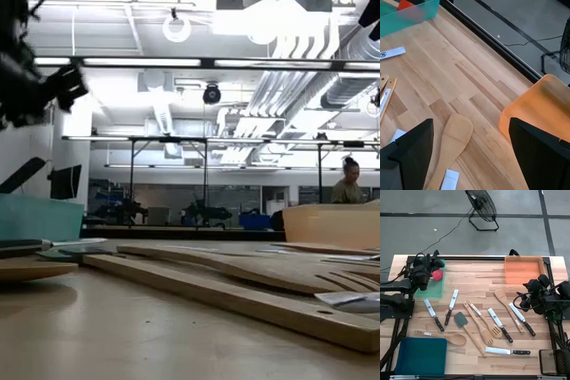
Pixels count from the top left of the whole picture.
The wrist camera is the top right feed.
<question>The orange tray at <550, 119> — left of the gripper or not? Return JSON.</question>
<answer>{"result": false}</answer>
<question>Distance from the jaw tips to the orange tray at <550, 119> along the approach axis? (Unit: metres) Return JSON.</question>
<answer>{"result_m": 0.282}</answer>
